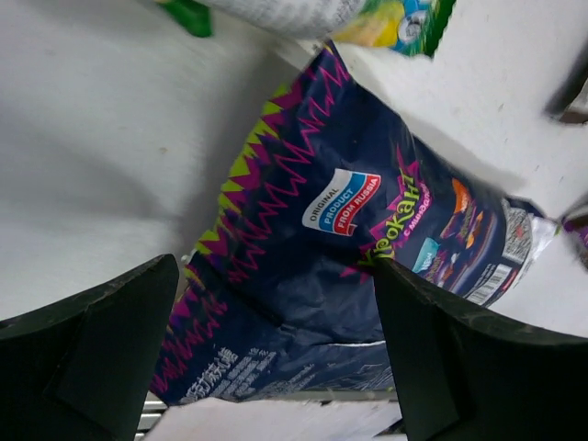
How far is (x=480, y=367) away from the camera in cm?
6.7

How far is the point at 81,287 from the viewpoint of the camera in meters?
0.173

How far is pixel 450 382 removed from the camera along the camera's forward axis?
7.9 centimetres

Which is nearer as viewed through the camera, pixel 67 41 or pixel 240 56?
pixel 67 41

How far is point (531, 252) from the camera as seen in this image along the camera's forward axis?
0.213m

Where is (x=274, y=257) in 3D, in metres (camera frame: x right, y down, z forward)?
(-0.005, 0.013, 0.139)

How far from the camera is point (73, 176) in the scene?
0.453 ft

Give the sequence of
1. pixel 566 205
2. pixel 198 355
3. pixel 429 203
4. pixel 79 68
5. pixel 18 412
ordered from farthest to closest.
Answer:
pixel 566 205, pixel 198 355, pixel 429 203, pixel 79 68, pixel 18 412

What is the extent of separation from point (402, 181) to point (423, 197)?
1.4 centimetres

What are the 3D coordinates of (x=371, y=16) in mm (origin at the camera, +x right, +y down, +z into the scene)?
(25, -62, 107)

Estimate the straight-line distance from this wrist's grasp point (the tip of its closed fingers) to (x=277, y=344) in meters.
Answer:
0.037

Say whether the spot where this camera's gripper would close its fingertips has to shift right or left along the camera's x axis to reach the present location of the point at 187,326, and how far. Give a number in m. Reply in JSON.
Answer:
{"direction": "left", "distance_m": 0.040}

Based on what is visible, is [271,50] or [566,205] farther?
[566,205]

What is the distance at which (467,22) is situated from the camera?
15.5 centimetres

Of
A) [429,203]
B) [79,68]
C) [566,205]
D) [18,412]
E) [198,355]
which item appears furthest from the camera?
[566,205]

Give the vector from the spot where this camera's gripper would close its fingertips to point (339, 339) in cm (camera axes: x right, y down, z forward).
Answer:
(3.0, 3.7, 1.9)

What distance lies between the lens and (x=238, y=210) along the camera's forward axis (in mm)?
141

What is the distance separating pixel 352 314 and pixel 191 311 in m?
0.072

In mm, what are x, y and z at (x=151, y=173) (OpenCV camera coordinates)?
(-56, -21, 149)

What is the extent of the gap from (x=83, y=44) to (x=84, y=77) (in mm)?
10

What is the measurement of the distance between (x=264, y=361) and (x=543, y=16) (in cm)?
20.6

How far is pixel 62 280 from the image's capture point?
6.56 inches

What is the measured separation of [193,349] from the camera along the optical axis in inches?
6.52

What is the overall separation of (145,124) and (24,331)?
87 millimetres

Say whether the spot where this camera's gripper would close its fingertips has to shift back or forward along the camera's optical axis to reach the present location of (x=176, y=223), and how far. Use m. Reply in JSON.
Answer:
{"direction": "forward", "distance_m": 0.020}

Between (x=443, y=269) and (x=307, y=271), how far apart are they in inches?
2.70

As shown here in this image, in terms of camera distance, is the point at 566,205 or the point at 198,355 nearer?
the point at 198,355
